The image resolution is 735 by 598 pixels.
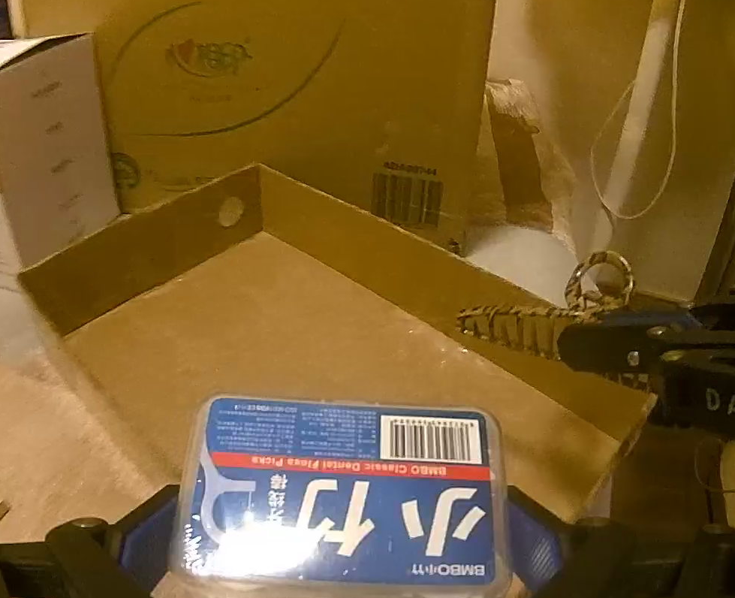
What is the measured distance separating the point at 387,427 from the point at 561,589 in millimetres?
71

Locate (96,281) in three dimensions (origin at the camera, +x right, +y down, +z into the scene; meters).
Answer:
(-0.188, -0.016, 0.358)

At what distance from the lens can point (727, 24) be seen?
0.673 m

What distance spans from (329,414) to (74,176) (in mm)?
385

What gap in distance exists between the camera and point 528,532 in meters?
0.113

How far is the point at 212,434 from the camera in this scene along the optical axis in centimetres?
13.2

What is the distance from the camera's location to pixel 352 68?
37.6cm

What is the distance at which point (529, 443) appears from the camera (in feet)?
1.024

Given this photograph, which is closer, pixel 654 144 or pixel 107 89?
pixel 107 89

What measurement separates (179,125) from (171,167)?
0.139ft

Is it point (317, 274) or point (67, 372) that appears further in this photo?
point (317, 274)

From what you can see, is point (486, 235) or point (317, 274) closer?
point (317, 274)

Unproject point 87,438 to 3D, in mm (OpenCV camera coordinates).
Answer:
(-164, 79, 292)

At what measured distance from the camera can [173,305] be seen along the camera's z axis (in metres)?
0.388

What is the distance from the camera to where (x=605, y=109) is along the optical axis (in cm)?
86.7

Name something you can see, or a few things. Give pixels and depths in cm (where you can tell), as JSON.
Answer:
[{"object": "clip", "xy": [538, 318]}, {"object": "clear plastic dental floss box", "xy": [344, 494]}, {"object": "low open cardboard box", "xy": [298, 325], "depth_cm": 38.1}]

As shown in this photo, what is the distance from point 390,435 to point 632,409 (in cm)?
22.0

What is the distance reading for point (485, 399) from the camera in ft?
1.106
